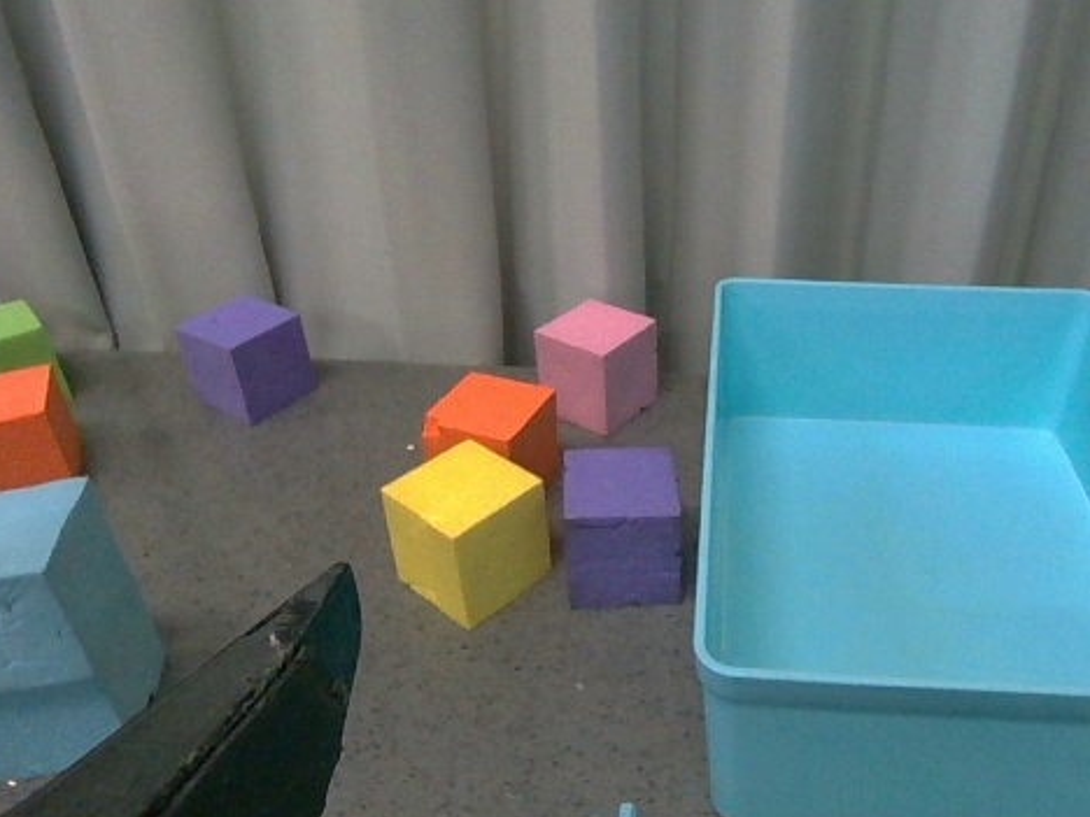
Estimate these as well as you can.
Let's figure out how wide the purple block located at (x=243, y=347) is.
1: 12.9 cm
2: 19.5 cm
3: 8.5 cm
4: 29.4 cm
3
